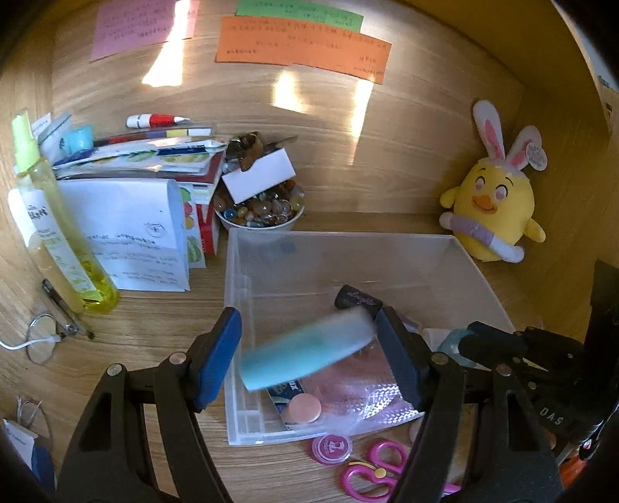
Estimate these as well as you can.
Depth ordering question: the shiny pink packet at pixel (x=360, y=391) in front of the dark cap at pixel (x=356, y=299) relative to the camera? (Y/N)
Y.
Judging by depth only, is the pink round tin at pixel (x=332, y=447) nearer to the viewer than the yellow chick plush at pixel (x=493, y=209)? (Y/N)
Y.
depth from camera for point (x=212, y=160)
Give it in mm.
Approximately 204 millimetres.
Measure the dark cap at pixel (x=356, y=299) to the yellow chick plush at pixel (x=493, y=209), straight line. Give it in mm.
Approximately 272 millimetres.
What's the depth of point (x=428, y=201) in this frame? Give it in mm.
Approximately 409 millimetres.
